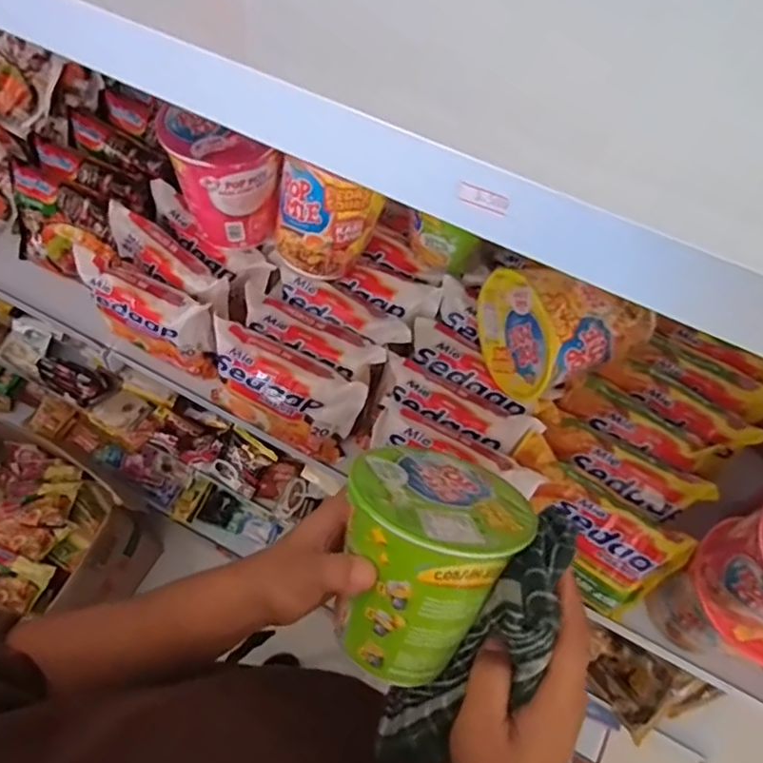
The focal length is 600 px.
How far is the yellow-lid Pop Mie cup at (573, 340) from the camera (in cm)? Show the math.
Edge pixels: (476, 329), (654, 329)
Real size ≈ 14.6 cm
Size in pixels = 654 - 476 = 178 px
Distance from the camera = focal length × real size / size in pixels = 600 × 14.6 / 178 = 49.2 cm
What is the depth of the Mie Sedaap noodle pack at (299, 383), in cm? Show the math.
Edge pixels: (213, 328), (365, 402)
Real size ≈ 15.3 cm
Size in pixels = √((365 - 213)² + (402 - 328)²) = 169 px
Distance from the camera = focal length × real size / size in pixels = 600 × 15.3 / 169 = 54.3 cm
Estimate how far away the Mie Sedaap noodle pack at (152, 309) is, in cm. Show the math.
Edge pixels: (73, 244), (213, 377)
Real size ≈ 18.7 cm
Size in pixels = √((213 - 73)² + (377 - 244)²) = 193 px
Distance from the camera = focal length × real size / size in pixels = 600 × 18.7 / 193 = 58.1 cm
